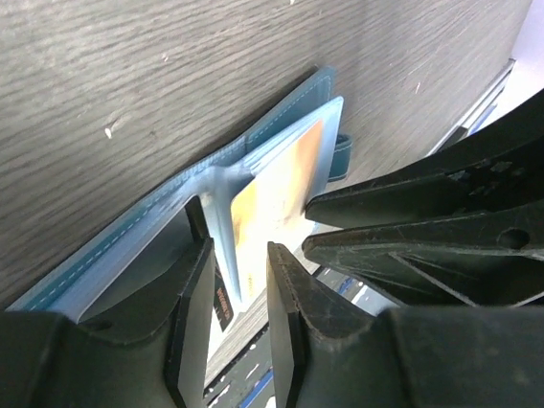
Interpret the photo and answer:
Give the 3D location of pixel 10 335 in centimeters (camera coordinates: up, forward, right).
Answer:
(-1.1, 3.2, -2.1)

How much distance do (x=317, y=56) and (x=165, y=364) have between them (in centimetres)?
13.9

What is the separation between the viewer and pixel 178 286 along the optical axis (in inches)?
3.87

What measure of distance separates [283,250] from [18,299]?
0.08 metres

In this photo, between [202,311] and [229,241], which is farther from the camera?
[229,241]

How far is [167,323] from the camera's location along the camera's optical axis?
0.07 meters

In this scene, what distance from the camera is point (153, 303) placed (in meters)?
0.09

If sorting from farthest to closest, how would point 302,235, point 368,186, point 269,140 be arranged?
point 302,235 → point 368,186 → point 269,140

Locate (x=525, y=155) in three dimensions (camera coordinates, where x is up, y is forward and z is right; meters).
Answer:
(0.019, 0.170, 0.101)

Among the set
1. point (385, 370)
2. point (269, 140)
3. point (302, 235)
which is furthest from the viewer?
point (302, 235)

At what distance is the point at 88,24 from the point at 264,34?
0.07 metres

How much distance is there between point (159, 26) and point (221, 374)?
0.650 feet

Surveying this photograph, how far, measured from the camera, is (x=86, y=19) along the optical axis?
8.6 centimetres

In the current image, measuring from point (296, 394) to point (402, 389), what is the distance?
4.6 centimetres

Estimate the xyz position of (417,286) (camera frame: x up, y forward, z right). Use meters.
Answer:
(-0.038, 0.195, 0.066)

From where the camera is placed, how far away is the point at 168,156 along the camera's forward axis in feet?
0.41

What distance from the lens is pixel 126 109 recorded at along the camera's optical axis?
105mm

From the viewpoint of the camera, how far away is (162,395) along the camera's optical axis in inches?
2.59

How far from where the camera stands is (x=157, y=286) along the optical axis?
98 millimetres

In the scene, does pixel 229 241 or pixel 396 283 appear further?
pixel 396 283

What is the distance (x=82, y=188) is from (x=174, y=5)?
0.05 metres

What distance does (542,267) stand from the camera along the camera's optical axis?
162 mm

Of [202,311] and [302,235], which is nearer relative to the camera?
[202,311]
